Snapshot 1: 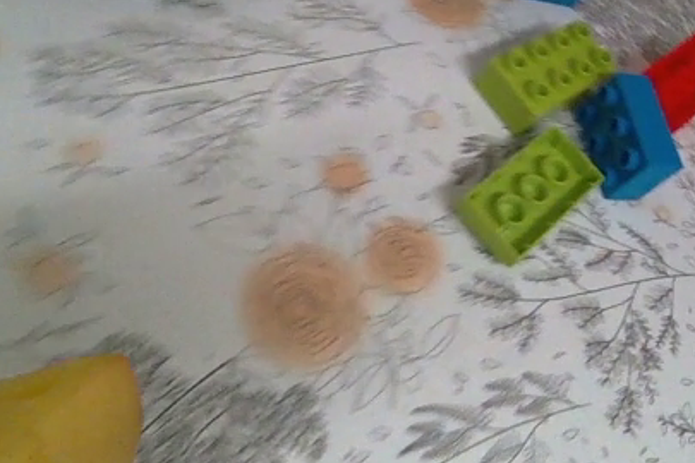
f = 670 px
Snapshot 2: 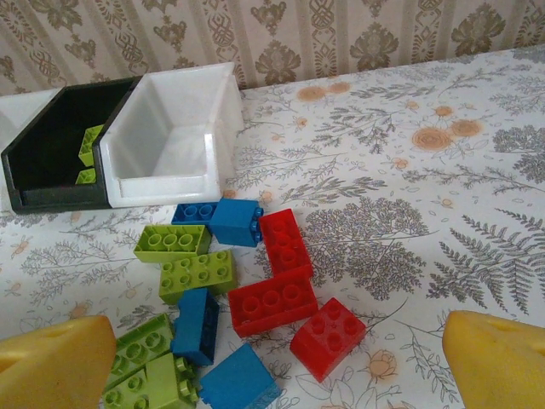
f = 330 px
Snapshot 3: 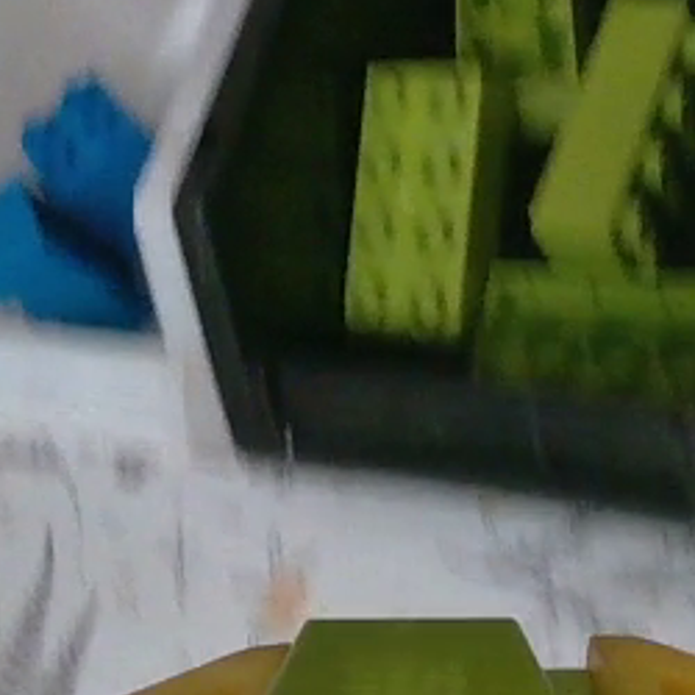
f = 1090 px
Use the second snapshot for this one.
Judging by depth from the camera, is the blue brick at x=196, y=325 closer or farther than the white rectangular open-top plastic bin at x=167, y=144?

closer

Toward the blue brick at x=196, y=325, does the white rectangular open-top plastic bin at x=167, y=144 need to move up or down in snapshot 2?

down

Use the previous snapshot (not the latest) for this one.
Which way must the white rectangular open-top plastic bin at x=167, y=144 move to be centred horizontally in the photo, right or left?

right

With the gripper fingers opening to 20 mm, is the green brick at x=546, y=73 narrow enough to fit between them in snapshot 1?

No

